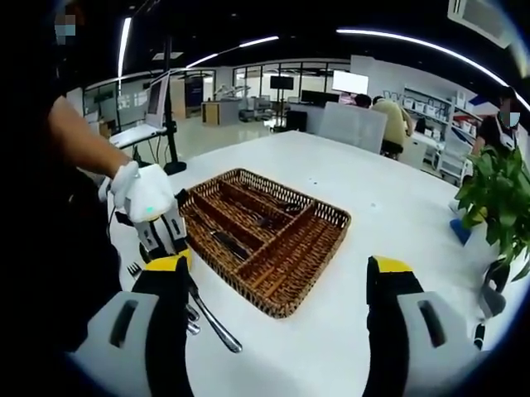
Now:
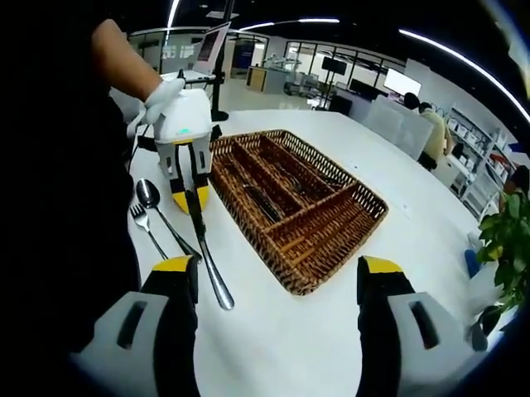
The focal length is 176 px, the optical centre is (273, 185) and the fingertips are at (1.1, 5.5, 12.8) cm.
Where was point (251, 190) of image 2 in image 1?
[219, 235]
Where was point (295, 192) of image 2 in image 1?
[258, 227]
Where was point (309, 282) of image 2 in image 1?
[282, 307]
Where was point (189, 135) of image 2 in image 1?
[155, 212]
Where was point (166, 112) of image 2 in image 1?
[129, 195]
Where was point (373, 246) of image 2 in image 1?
[346, 255]
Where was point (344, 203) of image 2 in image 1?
[309, 224]
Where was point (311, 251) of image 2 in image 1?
[283, 277]
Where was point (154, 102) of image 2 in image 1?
[117, 188]
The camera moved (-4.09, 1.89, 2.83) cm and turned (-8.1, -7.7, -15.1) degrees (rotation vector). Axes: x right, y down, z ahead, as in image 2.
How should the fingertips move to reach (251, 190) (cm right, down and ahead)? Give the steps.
Match in image 1: (219, 235)
Lens distortion: too large to triangulate
Depth ≈ 33.3 cm
Right of the camera ≈ -4.2 cm
Down from the camera ≈ 1.1 cm
Offset = (right, down, depth) − fingertips = (-4.2, 1.1, 33.3) − (1.1, 5.5, 12.8) = (-5.3, -4.4, 20.5) cm
Between the fingers? no
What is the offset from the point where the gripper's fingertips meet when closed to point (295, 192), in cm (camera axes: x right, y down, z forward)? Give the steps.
Match in image 1: (258, 227)
Lens distortion: small
Corrected for the turn = (258, 227) rotated by (8.1, 7.7, 15.1) degrees = (275, 199)
Shift in x = 275 − 295 = -20 px
Pixels from centre = 275 − 273 = 2 px
Depth = (focal length × move right − pixels from centre × move ahead) ÷ shift = (176 × (-4.09) − 2 × 2.83) ÷ (-20) = (-719.84 − 5.66) ÷ (-20) = -725.5 ÷ (-20) = 36.3 cm
Right of the camera = (x − centre x) × depth ÷ focal length = (295 − 273) × 36.3 ÷ 176 = 4.5 cm
Down from the camera = (y − centre y) × depth ÷ focal length = (192 − 185) × 36.3 ÷ 176 = 1.4 cm
Offset = (right, down, depth) − fingertips = (4.5, 1.4, 36.3) − (1.1, 5.5, 12.8) = (3.4, -4.1, 23.5) cm
Between the fingers? no
